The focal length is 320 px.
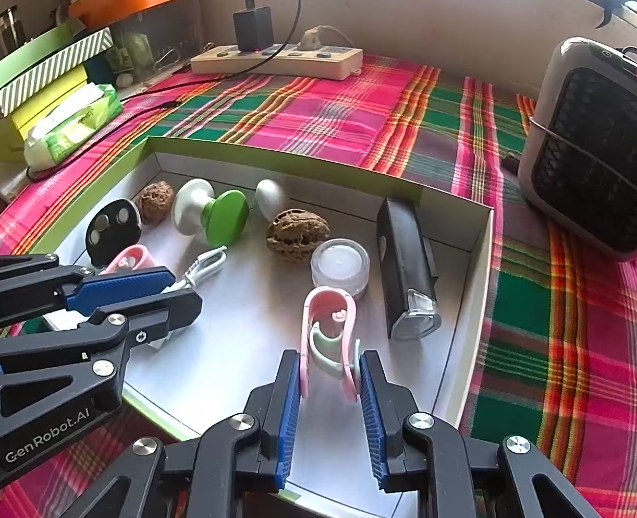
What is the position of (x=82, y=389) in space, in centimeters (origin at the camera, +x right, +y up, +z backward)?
(-6.6, -3.5, -6.6)

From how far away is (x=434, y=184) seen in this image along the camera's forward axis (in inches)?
8.18

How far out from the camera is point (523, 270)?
15.9 centimetres

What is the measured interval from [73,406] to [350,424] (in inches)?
3.96

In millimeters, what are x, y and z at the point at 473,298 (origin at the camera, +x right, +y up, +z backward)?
(66, -16, -126)

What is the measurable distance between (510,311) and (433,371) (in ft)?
0.188

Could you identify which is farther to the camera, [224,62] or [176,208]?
[224,62]

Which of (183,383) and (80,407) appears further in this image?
(183,383)

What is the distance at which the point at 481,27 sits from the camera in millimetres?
326

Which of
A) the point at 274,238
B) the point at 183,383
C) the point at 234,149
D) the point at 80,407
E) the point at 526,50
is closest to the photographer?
the point at 80,407

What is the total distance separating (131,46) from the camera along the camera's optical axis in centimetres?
39.2

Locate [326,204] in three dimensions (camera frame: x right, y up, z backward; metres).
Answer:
(0.004, 0.032, -0.187)

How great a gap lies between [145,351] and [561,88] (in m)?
0.270

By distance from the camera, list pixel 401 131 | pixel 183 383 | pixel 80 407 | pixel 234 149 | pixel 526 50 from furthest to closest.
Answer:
pixel 526 50 → pixel 401 131 → pixel 234 149 → pixel 183 383 → pixel 80 407

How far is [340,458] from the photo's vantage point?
107mm

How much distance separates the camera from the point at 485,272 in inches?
4.63

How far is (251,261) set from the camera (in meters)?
0.169

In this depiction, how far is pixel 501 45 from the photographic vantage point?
32.9 cm

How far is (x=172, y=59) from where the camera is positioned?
0.468 metres

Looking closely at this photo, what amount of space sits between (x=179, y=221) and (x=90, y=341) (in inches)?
3.56

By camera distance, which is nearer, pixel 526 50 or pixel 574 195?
pixel 574 195

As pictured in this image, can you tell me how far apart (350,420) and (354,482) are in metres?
0.026
